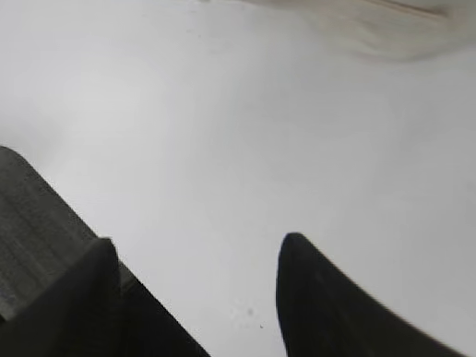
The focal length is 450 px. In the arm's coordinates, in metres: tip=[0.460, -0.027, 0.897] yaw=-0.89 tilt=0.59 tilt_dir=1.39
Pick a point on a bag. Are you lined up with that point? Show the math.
Bag: pixel (349, 11)
Where the gripper would land: (294, 226)
Gap right in the picture ≈ 0.029 m
Gap up in the picture ≈ 0.112 m
Picture right, in the arm's axes = (cos(yaw), sin(yaw)) = (cos(-0.89), sin(-0.89)) = (0.629, -0.777)
Picture up, in the arm's axes = (-sin(yaw), cos(yaw)) = (0.777, 0.629)
Move = gap right · picture right + gap up · picture up = 0.029 · (0.629, -0.777) + 0.112 · (0.777, 0.629) = (0.105, 0.048) m
New position = tip + move = (0.460, -0.027) + (0.105, 0.048) = (0.565, 0.021) m
Distance to move = √(0.105² + 0.048²) = 0.115 m
Lined up (within 0.02 m)? 0.115 ≥ 0.02, so no
